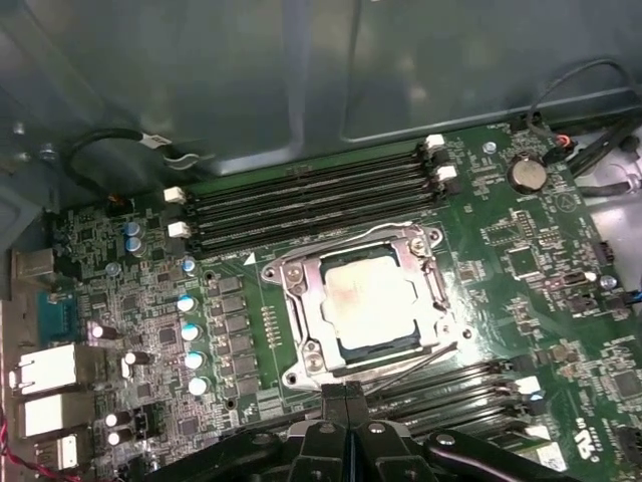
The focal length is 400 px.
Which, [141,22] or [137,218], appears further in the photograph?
[137,218]

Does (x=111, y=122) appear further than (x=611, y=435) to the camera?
No

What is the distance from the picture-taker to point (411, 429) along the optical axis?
7.55 inches

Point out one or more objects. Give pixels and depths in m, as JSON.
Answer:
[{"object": "cpu cover", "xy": [302, 300], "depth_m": 0.207}]

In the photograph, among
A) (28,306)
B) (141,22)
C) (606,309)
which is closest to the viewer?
(141,22)

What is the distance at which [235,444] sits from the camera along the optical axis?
0.328ft

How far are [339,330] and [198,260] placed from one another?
85mm

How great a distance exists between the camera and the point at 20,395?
0.17 metres

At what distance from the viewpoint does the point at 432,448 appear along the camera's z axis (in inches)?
4.13

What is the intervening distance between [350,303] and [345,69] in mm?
111

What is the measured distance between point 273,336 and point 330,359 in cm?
3.2

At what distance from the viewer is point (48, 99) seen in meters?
0.15

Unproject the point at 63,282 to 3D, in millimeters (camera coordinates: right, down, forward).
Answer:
(-133, 20, 206)

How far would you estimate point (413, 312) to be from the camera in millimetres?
205

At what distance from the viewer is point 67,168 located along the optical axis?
0.18 m

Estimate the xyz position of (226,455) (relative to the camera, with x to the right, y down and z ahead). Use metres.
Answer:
(-0.023, 0.051, 0.096)

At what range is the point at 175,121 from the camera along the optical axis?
0.601 feet

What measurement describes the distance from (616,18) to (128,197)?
0.26 metres
